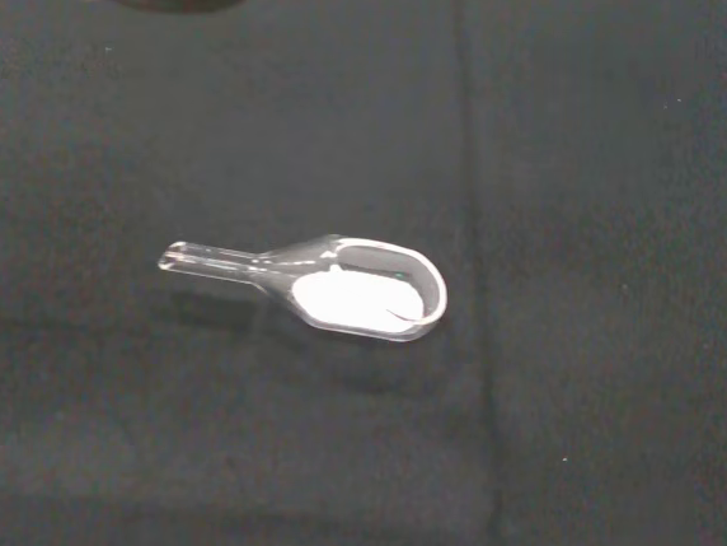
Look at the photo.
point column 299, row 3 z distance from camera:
40.3 centimetres
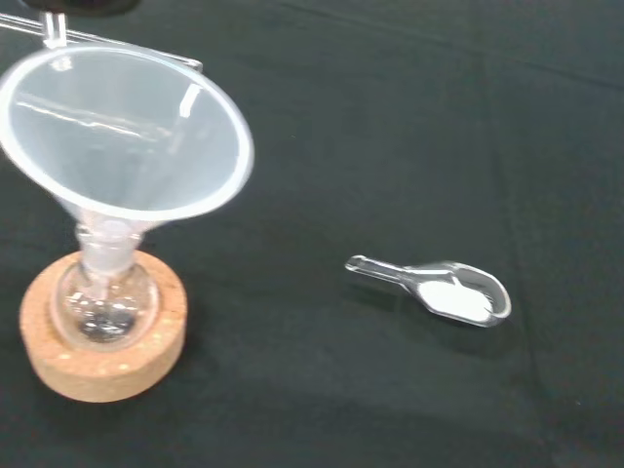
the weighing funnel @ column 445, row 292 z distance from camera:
38.1 centimetres
